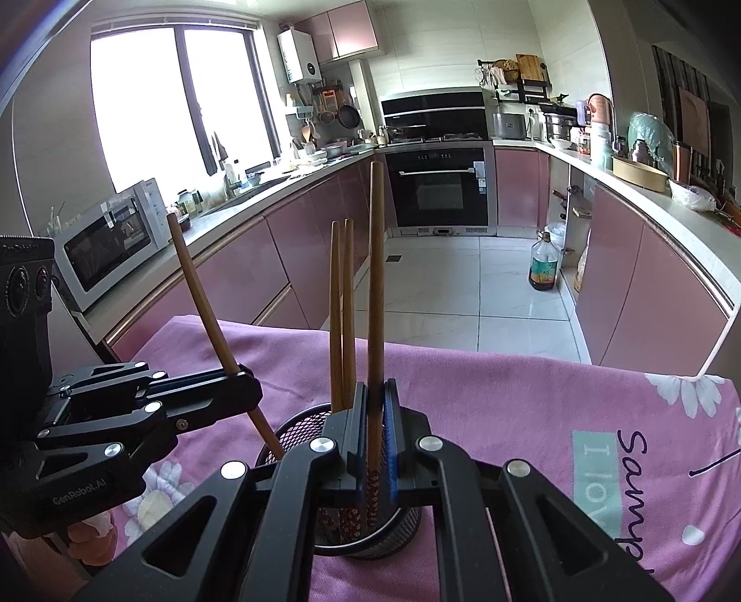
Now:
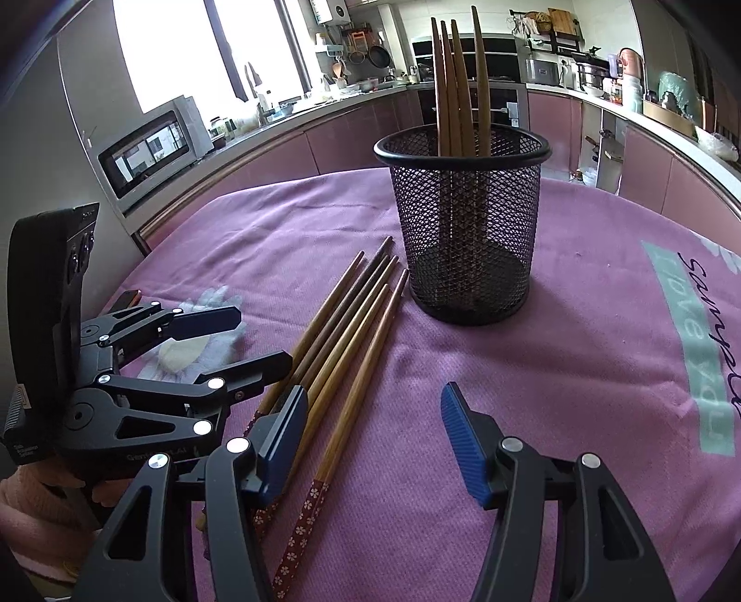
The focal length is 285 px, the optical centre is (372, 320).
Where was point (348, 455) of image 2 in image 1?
out of view
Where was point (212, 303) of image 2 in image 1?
[171, 481]
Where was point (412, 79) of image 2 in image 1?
[381, 140]
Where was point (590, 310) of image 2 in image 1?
hidden
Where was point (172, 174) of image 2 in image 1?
[135, 267]
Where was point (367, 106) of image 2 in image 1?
[332, 178]
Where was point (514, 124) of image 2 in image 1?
[482, 184]
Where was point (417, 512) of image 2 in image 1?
out of view
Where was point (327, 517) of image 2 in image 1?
out of view
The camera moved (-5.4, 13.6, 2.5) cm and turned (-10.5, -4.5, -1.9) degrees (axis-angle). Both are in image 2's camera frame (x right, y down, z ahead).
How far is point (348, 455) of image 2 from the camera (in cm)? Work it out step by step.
In image 1: out of view, so can't triangulate
Estimated depth ~ 11.9 cm
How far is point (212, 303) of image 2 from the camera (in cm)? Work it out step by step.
In image 1: (171, 481)
Lens distortion: too large to triangulate
Estimated depth ~ 22.7 cm
